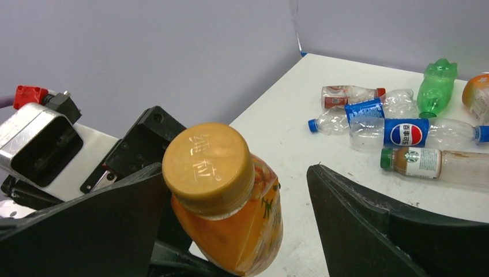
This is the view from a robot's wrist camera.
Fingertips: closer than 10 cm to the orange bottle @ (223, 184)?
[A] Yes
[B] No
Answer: [A] Yes
